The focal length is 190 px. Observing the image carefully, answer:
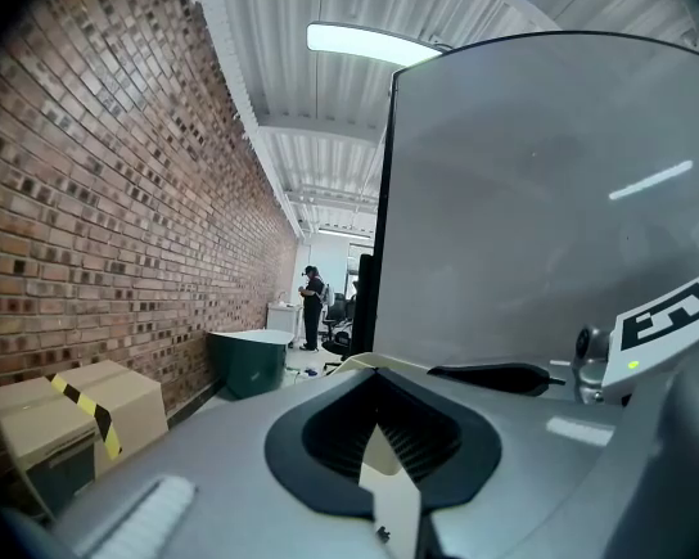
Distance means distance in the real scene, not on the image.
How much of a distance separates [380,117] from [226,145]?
1508 millimetres

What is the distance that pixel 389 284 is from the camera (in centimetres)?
31.2

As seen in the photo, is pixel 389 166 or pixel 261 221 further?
pixel 261 221

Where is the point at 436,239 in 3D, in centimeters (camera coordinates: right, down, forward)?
(12.8, -6.0, 26.8)

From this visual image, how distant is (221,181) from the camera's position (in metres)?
1.37

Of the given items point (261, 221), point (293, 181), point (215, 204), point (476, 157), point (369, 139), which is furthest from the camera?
point (293, 181)

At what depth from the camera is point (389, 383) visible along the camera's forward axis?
0.09m

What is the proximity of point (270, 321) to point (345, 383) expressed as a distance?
3259mm

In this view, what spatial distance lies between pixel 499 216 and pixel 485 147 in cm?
12.7

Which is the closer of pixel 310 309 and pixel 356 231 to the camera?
pixel 310 309

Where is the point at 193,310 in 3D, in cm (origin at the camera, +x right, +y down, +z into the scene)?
(-116.2, 22.7, 124.6)

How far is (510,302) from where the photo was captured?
0.19 meters

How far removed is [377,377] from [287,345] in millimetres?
1765

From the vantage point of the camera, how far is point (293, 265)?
4144mm

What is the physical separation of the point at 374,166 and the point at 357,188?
786mm

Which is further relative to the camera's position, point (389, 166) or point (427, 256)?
point (389, 166)

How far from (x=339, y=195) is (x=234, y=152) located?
6.761ft

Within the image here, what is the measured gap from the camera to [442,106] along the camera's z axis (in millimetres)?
284

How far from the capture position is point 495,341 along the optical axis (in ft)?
0.63

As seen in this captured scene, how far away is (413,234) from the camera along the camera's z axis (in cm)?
29.7

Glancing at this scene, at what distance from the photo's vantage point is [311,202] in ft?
10.96

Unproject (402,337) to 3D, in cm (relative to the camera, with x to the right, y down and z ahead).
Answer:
(8.0, 8.9, 28.0)

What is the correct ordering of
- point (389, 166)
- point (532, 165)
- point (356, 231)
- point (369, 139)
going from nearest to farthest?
point (532, 165) < point (389, 166) < point (369, 139) < point (356, 231)
